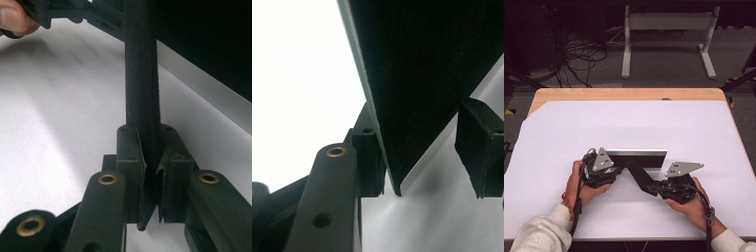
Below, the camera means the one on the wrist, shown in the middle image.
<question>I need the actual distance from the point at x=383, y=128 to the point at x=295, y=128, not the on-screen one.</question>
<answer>11 centimetres</answer>
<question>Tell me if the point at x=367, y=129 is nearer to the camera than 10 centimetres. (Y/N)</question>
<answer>Y</answer>
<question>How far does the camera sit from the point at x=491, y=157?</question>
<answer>7 centimetres</answer>
